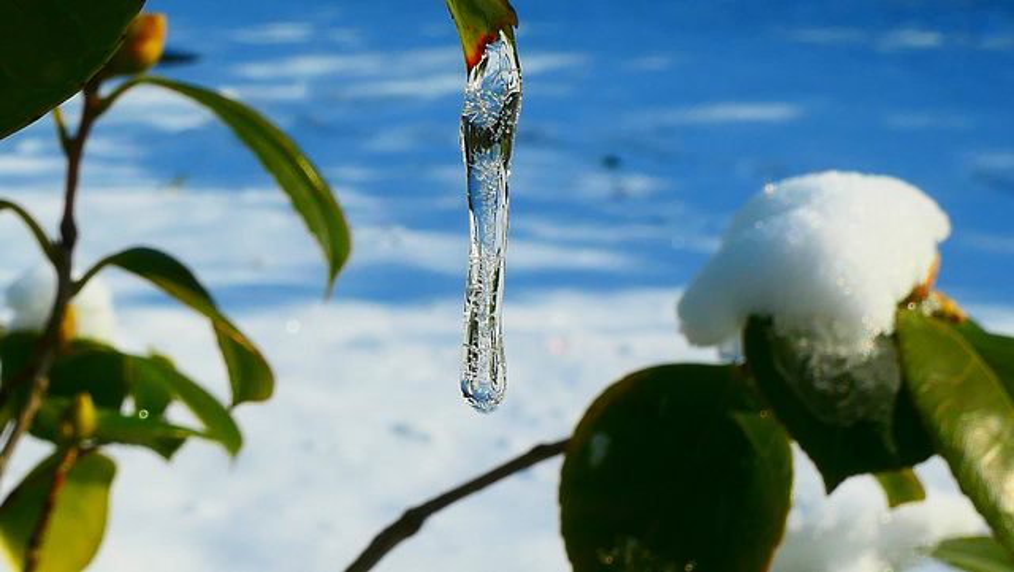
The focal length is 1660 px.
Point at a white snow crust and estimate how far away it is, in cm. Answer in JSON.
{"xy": [816, 260], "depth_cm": 37.8}
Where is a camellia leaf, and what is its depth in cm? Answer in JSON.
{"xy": [278, 165], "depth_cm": 44.7}
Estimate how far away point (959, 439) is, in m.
0.34
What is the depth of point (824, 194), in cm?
39.6
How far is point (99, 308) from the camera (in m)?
0.54
